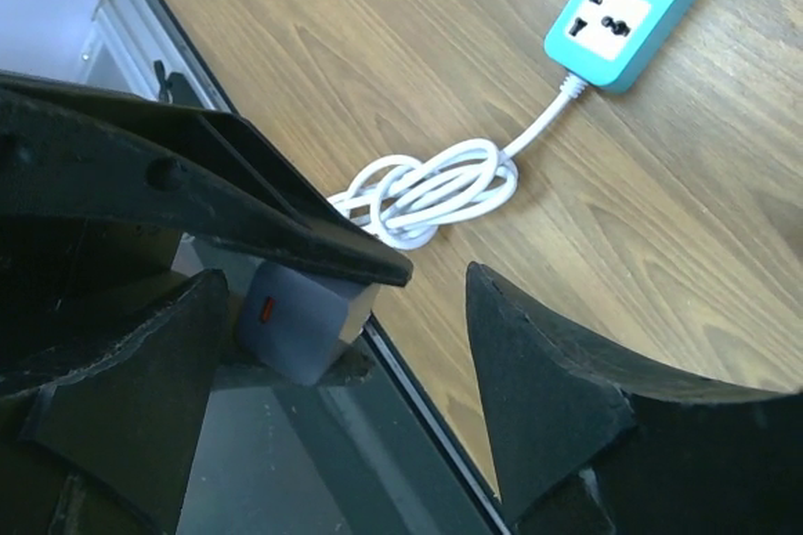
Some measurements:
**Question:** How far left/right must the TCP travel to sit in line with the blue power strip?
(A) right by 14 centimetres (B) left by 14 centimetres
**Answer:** (A) right by 14 centimetres

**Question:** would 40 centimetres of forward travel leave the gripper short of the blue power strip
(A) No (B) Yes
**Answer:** (A) No

